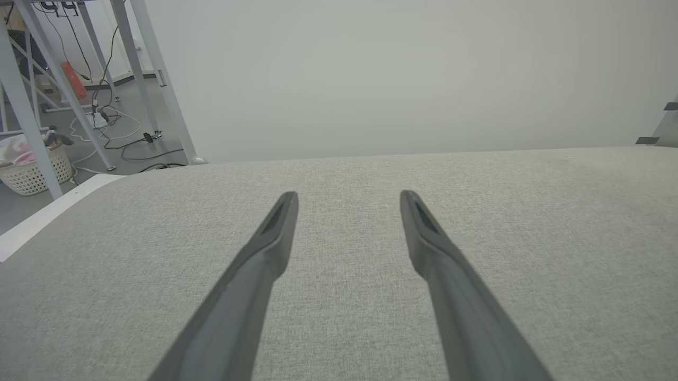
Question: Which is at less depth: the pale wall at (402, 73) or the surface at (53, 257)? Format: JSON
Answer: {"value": "surface at (53, 257)"}

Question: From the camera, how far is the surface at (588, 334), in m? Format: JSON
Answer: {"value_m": 0.167}

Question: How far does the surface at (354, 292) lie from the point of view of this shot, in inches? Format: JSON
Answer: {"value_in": 7.9}

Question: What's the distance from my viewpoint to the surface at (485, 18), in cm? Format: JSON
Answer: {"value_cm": 47.6}

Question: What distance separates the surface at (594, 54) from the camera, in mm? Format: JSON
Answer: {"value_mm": 507}

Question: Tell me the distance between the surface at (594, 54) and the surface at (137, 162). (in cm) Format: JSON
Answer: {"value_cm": 163.9}

